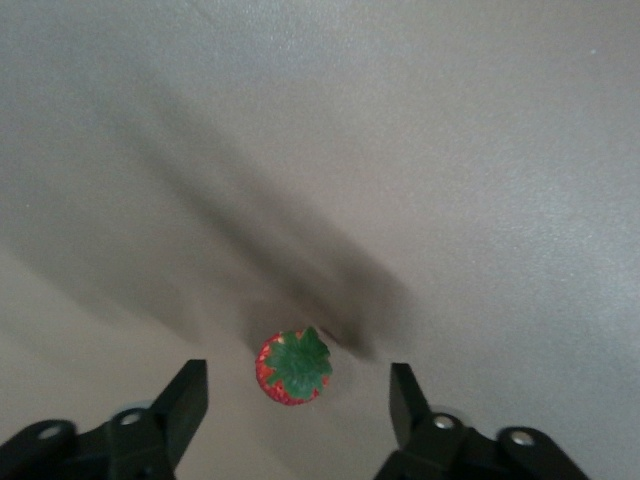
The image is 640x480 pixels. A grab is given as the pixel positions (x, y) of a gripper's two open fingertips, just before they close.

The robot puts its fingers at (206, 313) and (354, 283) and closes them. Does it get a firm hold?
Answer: No

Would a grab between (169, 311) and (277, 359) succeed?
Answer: No

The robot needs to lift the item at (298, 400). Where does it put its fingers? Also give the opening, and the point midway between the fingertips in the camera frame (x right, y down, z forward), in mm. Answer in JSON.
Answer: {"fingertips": [[241, 337], [353, 380]], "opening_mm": 54, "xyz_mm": [-12, 51, 173]}

